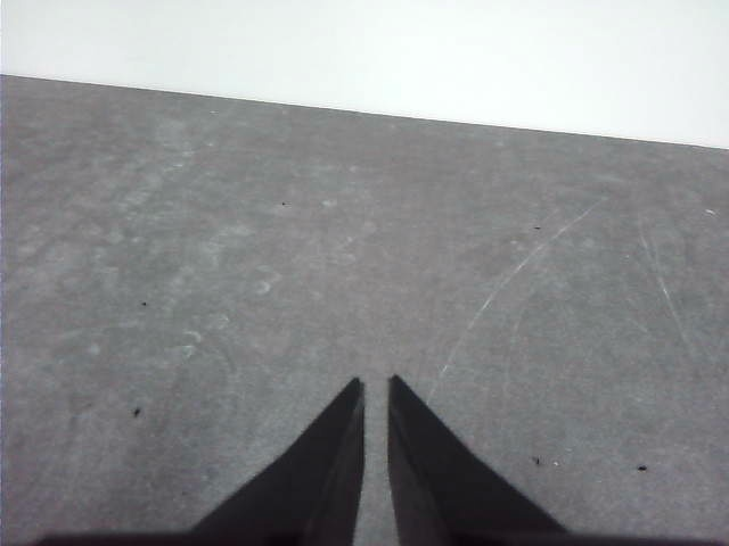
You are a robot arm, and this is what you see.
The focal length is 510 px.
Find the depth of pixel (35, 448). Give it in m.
0.230 m or so.
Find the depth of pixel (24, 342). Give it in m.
0.282 m or so.
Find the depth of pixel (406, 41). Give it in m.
0.637 m or so.
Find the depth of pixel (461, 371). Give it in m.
0.299 m or so.
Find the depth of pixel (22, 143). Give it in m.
0.501 m or so.
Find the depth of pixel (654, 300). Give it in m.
0.381 m or so.
